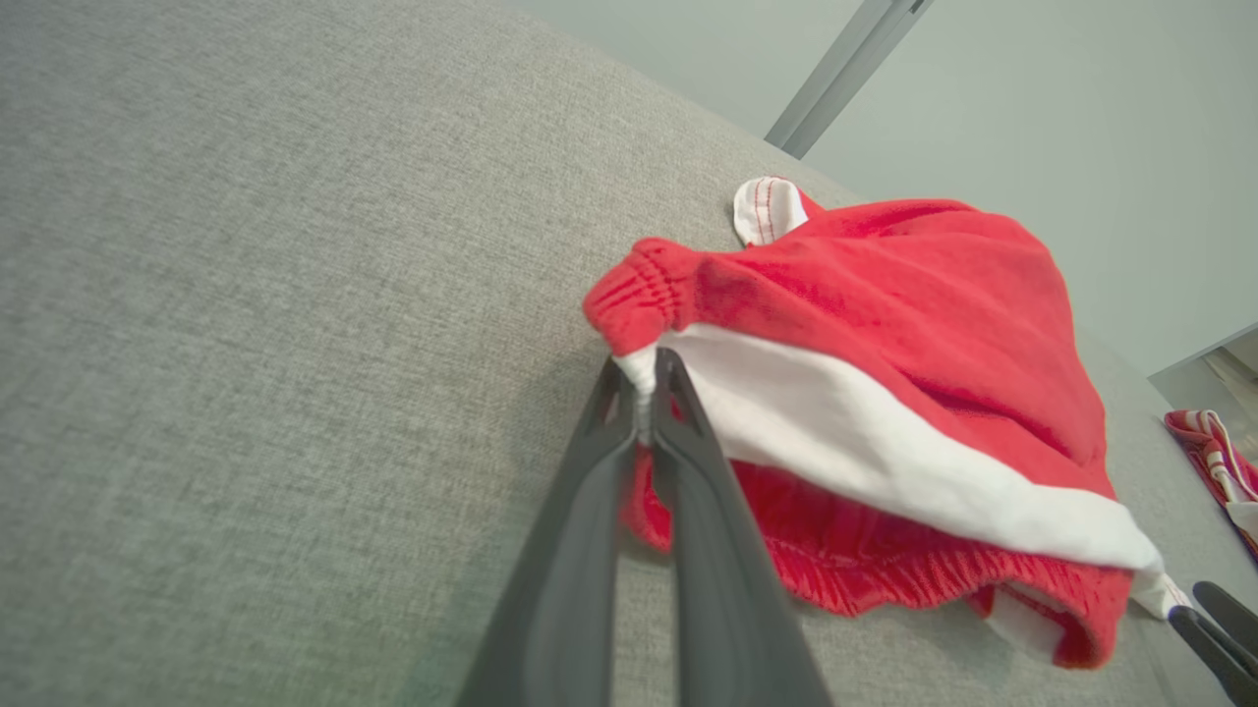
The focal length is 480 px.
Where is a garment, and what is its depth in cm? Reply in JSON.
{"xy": [897, 286], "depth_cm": 14.0}
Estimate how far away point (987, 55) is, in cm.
56.3
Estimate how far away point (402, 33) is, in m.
0.19
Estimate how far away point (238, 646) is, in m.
0.08
